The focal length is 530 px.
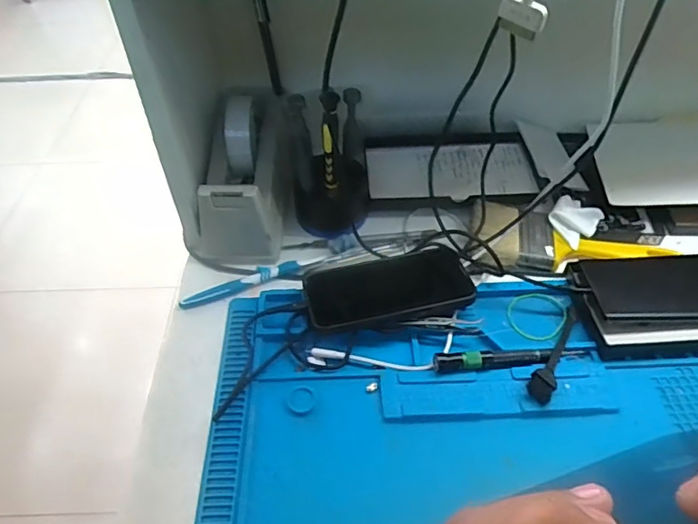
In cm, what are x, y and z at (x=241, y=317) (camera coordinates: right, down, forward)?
(-10.1, 5.2, 49.6)

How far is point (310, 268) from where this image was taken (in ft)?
1.751

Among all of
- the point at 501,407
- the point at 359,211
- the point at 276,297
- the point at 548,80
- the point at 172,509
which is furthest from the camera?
the point at 548,80

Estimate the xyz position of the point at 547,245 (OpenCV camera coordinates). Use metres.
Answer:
(0.199, -0.016, 0.531)

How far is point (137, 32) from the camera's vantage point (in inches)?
15.97

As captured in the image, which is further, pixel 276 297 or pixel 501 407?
pixel 276 297

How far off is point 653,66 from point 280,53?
1.461 feet

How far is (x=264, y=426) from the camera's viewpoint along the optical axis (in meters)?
0.422

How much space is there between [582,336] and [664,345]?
0.069 meters

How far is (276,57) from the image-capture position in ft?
1.917

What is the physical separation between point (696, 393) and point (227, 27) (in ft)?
1.828

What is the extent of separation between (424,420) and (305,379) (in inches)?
4.10

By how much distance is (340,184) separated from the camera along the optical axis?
544 mm

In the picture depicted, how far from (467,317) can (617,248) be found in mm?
181

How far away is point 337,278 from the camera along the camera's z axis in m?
0.623

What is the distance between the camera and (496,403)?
430 millimetres

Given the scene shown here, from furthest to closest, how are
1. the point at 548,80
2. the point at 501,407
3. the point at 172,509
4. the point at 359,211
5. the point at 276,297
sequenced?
the point at 548,80, the point at 359,211, the point at 276,297, the point at 501,407, the point at 172,509

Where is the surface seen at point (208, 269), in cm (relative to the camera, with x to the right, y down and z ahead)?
(-14.1, 0.7, 53.6)

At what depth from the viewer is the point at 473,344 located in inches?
18.85

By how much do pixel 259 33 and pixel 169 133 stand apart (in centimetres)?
17.1

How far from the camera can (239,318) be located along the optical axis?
0.496 metres

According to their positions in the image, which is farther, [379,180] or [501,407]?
[379,180]

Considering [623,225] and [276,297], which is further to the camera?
[623,225]
